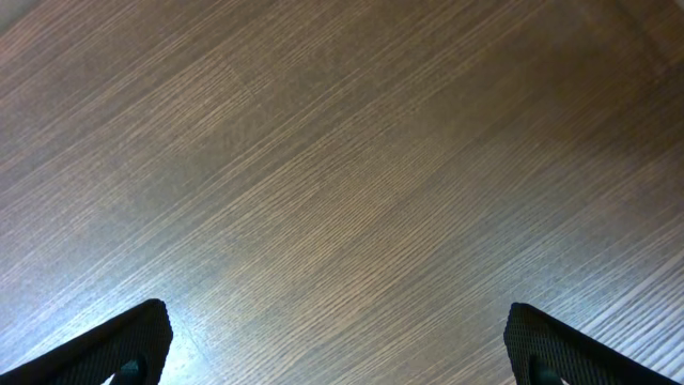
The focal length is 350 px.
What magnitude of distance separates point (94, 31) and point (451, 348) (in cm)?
40.9

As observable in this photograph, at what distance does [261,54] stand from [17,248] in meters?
0.273

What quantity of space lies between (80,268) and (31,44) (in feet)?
0.669

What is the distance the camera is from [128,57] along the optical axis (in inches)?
11.86

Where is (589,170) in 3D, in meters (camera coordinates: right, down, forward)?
(0.204, -0.017, 0.280)

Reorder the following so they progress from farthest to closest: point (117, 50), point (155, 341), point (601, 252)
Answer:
point (117, 50) > point (601, 252) > point (155, 341)

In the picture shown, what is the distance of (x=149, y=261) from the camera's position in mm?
295

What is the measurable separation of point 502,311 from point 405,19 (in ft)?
0.835

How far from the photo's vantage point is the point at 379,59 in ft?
0.955

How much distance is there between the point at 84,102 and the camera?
0.990 feet

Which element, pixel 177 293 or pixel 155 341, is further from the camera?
pixel 177 293

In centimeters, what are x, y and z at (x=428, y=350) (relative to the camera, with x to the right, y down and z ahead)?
(7.3, 13.0, 28.1)

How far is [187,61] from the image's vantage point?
0.299 meters

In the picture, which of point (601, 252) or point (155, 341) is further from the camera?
point (601, 252)

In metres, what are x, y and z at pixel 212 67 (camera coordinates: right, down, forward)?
(-0.109, -0.106, 0.298)

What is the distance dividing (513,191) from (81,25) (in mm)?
399

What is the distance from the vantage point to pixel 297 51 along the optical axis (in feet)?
0.967

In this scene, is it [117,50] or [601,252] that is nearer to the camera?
[601,252]

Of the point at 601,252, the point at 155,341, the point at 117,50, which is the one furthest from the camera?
the point at 117,50

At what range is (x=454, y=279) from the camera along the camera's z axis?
0.282 meters

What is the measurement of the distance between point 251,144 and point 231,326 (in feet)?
0.505

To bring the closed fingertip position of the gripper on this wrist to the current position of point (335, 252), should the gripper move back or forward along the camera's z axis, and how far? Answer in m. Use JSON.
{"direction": "forward", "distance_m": 0.193}

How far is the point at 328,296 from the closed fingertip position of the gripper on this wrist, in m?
0.199

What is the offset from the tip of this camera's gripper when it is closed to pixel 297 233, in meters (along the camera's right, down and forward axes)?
(-0.034, 0.001, 0.195)

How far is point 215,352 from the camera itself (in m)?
0.290

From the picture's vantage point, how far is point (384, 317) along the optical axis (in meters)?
0.284

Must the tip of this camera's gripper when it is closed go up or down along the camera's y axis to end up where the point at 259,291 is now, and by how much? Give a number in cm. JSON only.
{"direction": "down", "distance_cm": 4.9}
